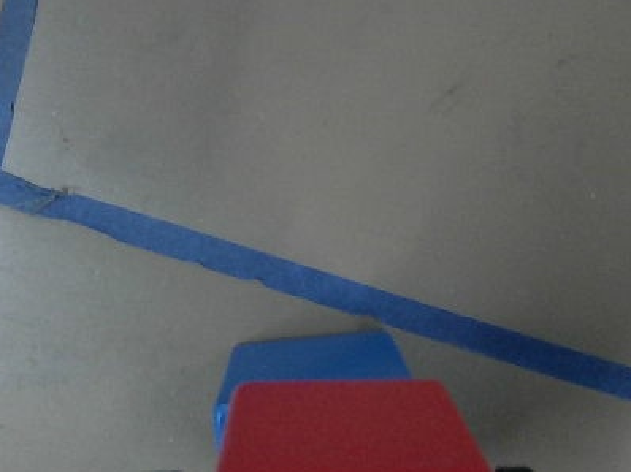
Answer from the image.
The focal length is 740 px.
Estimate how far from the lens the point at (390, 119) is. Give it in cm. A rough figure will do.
21 centimetres.
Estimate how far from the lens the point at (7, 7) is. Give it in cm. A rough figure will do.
21 centimetres.
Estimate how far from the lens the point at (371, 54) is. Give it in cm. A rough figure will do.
21 centimetres.
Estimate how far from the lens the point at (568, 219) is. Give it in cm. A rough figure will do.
22 centimetres.
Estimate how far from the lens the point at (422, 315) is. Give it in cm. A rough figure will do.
22 centimetres.
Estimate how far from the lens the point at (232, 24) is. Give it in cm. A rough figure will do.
21 centimetres.
